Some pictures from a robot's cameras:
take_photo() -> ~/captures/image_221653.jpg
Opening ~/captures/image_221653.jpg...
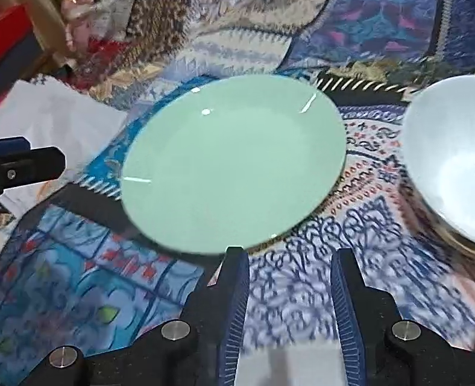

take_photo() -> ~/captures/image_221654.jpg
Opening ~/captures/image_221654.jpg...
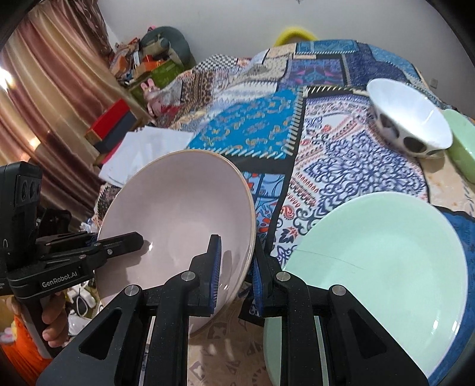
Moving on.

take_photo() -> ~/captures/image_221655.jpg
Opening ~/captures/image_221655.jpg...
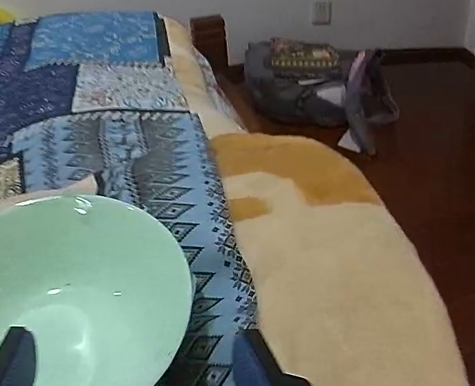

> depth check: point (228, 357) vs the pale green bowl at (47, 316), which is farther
the pale green bowl at (47, 316)
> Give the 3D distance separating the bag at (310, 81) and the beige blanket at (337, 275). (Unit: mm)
1160 millimeters
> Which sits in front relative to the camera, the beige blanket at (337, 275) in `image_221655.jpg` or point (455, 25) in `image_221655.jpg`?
the beige blanket at (337, 275) in `image_221655.jpg`
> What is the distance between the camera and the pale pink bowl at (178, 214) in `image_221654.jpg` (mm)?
179 millimeters
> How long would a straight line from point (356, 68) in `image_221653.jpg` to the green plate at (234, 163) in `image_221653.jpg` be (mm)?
171 millimeters
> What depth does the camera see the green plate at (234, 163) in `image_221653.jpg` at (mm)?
301 millimeters
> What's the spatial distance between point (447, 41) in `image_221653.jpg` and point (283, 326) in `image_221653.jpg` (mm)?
461 millimeters
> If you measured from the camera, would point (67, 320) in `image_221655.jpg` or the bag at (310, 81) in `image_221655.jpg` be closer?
point (67, 320) in `image_221655.jpg`
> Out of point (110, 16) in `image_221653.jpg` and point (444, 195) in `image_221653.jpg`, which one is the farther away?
point (110, 16) in `image_221653.jpg`
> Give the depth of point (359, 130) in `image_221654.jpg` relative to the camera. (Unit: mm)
182 millimeters
